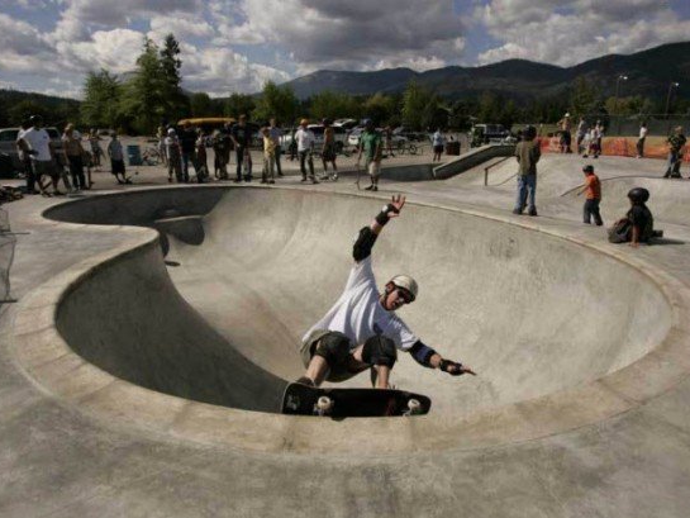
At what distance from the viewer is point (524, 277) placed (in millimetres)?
8865

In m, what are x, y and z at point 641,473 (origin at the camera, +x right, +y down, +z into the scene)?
(1.79, 1.29, 2.72)

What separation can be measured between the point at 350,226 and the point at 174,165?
8795 mm

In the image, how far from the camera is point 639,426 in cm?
316

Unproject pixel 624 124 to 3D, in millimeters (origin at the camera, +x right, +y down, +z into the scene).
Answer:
(19281, -9243, 31041)

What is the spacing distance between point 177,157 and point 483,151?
15.5m

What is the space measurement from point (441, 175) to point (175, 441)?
73.2 feet

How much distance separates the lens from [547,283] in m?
8.34

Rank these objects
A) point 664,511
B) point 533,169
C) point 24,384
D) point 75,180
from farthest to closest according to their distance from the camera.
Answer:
point 75,180, point 533,169, point 24,384, point 664,511

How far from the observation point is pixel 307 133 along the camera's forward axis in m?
16.7

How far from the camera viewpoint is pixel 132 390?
3715 millimetres

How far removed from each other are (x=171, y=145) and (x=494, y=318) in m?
14.2

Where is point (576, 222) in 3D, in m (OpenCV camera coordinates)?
(5.65, -0.90, 11.04)

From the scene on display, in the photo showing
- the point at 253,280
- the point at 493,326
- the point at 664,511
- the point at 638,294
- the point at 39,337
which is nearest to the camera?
the point at 664,511

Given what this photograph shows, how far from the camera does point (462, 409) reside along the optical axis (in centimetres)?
729

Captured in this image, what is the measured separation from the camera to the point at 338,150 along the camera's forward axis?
3473 cm

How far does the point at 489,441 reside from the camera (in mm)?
3026

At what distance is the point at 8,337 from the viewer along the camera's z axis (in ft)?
15.5

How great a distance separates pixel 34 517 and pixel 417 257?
9.84m

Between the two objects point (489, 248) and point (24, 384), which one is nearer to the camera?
point (24, 384)

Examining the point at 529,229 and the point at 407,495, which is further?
the point at 529,229

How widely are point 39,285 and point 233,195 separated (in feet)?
33.3
